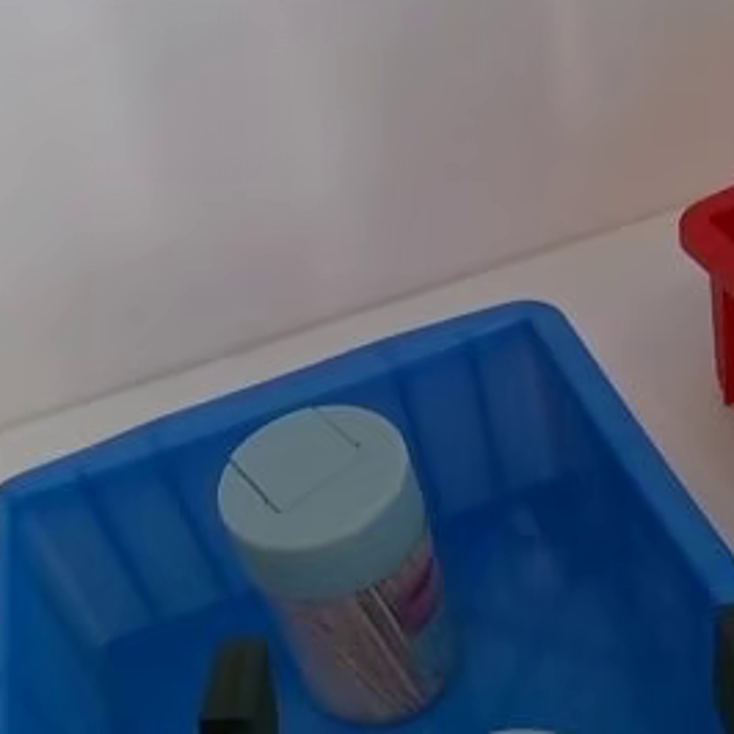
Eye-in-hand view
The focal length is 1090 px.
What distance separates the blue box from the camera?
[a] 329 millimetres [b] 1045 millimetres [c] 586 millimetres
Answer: a
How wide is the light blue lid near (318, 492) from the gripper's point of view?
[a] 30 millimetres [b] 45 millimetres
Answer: b
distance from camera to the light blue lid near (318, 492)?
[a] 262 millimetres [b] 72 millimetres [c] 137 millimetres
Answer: a
